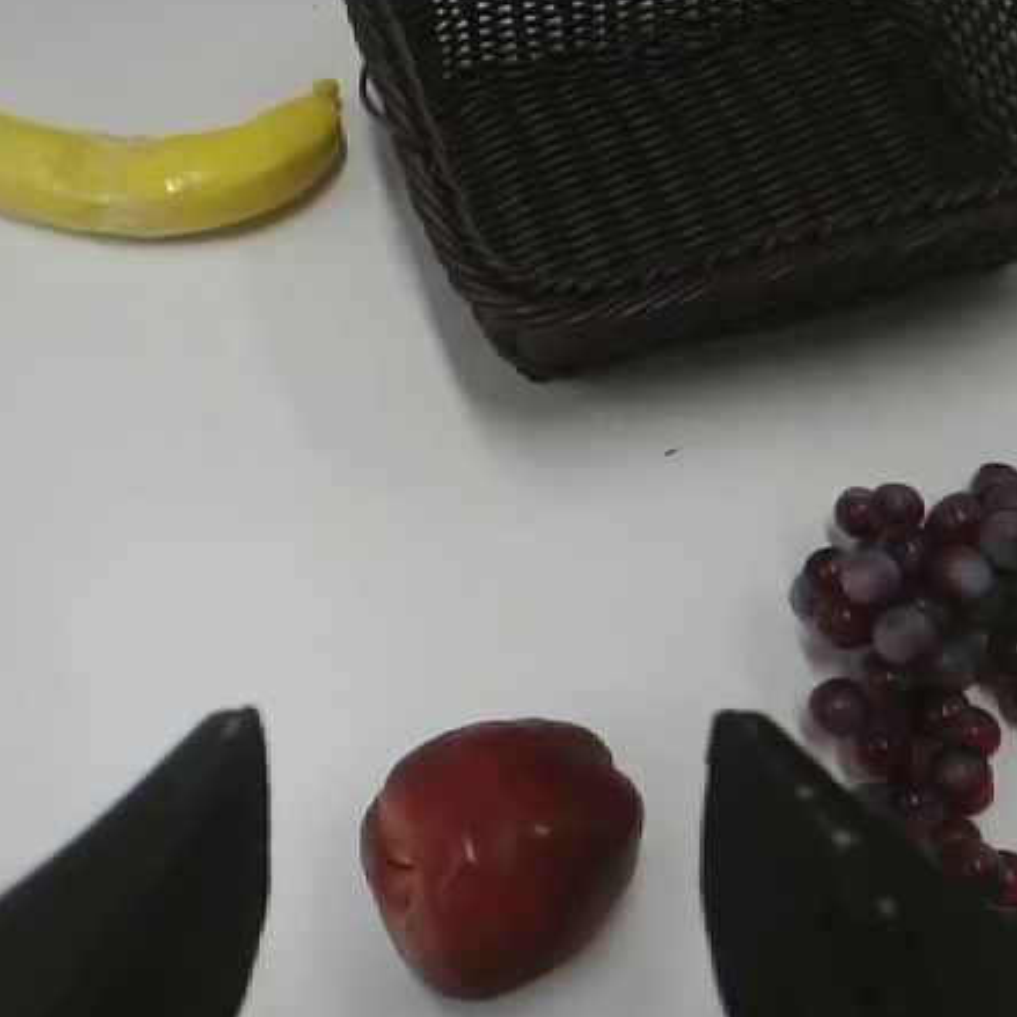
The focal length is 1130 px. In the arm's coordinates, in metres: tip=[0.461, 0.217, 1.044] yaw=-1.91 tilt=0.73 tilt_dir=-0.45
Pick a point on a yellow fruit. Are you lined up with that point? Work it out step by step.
Yellow fruit: pixel (26, 170)
Where the gripper would land, going straight down: (393, 884)
Error right in the picture ≈ -0.148 m
Error up in the picture ≈ 0.257 m
Picture right, in the arm's axes = (cos(yaw), sin(yaw)) = (cos(-1.91), sin(-1.91)) = (-0.333, -0.943)
Picture up, in the arm's axes = (-sin(yaw), cos(yaw)) = (0.943, -0.333)
Move = error right · picture right + error up · picture up = -0.148 · (-0.333, -0.943) + 0.257 · (0.943, -0.333) = (0.292, 0.054) m
New position = tip + move = (0.461, 0.217) + (0.292, 0.054) = (0.753, 0.271) m
Length of the move = √(0.292² + 0.054²) = 0.297 m
Lined up (within 0.02 m)? 0.297 ≥ 0.02, so no
